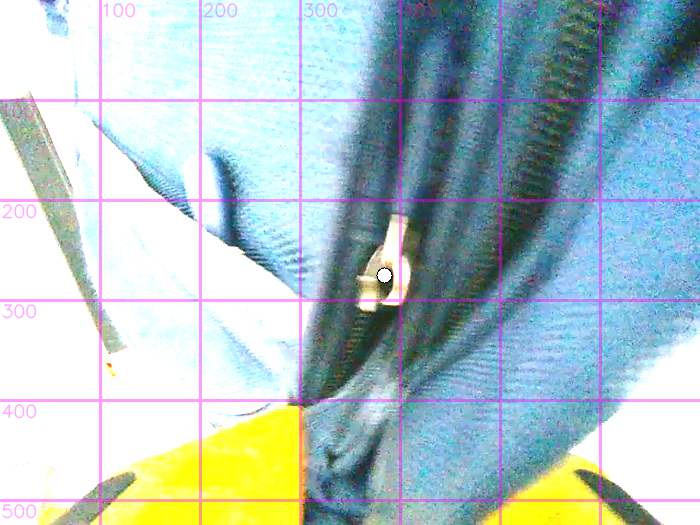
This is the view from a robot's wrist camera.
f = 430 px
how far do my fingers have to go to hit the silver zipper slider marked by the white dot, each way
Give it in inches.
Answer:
right 0.2 / up 1.4 / forward 0.0
